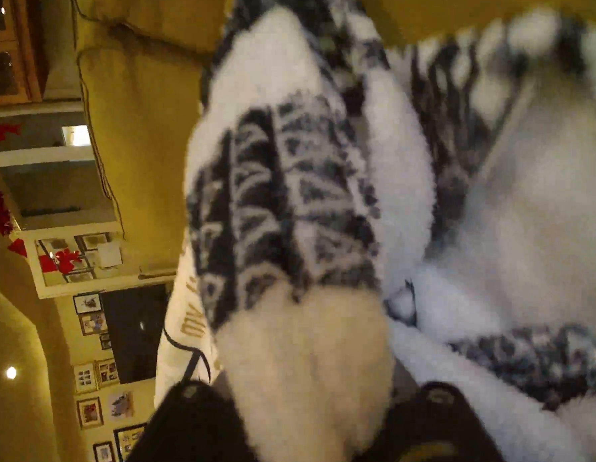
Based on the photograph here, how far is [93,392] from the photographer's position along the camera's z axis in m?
4.258

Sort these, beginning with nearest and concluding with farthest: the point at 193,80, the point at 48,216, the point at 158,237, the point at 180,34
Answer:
the point at 180,34, the point at 193,80, the point at 158,237, the point at 48,216

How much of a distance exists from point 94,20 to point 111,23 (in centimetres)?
2.9

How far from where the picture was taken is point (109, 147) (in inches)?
24.88

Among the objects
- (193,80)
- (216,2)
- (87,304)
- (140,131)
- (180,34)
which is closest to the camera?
(216,2)

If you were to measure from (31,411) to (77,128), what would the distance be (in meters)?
3.677

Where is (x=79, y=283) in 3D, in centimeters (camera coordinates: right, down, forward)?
(-240.5, 56.8, 339.3)

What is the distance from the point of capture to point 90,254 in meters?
3.460

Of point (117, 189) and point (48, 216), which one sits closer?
point (117, 189)

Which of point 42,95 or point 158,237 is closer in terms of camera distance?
point 158,237

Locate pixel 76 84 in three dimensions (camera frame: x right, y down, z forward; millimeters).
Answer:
(-1475, -976, 1994)

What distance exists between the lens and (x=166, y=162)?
625mm

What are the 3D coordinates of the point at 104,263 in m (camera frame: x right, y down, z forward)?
(-2.183, 0.360, 3.558)

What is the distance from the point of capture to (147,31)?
0.474 meters

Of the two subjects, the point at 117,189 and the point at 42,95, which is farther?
the point at 42,95

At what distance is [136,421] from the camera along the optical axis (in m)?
4.259

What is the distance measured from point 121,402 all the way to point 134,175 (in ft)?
16.277

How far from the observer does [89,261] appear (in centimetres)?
349.1

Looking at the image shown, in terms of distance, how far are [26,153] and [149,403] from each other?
4.081 m

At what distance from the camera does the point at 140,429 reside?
13.820 feet

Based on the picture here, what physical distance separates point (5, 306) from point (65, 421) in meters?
1.860

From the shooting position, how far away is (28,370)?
3.640 m

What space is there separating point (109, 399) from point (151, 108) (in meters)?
5.174
